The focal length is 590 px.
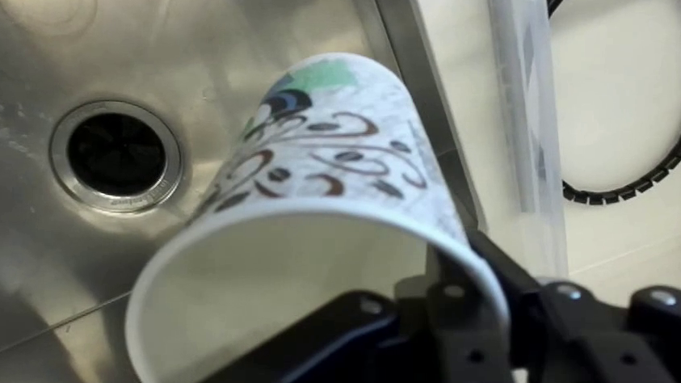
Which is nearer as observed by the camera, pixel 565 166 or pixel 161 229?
pixel 565 166

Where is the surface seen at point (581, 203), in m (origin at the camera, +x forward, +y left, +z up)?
(0.473, -0.194, -0.010)

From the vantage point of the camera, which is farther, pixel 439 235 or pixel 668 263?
pixel 668 263

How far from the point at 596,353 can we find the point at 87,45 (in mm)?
514

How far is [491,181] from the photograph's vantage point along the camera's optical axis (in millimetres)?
452

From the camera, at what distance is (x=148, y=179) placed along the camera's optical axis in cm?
58.7

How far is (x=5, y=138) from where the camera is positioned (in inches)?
21.24

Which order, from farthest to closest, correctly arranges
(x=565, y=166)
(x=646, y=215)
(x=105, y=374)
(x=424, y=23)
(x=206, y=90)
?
(x=105, y=374) > (x=206, y=90) > (x=646, y=215) > (x=565, y=166) > (x=424, y=23)

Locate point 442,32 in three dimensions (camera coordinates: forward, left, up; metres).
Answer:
(0.389, -0.067, 0.104)

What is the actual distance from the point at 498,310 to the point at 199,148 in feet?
1.612

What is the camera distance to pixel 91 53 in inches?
20.41

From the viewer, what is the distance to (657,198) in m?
0.492

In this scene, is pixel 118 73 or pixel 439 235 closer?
pixel 439 235

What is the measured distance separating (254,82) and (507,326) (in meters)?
0.466

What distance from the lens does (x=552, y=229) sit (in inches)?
16.23

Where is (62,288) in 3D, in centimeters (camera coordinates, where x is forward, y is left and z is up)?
(62.3, 29.0, -10.2)

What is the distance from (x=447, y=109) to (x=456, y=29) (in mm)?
58

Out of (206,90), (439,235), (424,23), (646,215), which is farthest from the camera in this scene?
(206,90)

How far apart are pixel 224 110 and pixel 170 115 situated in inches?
1.93

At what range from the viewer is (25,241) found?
590 millimetres

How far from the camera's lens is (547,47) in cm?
31.5

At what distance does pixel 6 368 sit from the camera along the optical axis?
0.656m

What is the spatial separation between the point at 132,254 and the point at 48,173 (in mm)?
116
